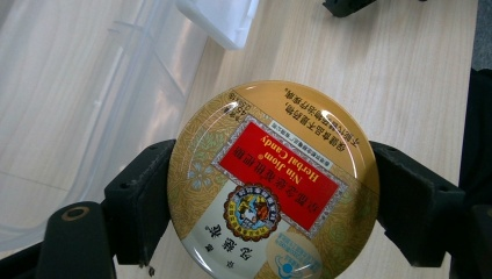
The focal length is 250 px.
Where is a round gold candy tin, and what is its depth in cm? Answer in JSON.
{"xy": [274, 180], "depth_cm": 7.9}
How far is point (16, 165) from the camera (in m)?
0.197
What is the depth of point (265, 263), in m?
0.077
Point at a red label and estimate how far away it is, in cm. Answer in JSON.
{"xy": [260, 161], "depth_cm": 7.9}
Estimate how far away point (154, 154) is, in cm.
8.4
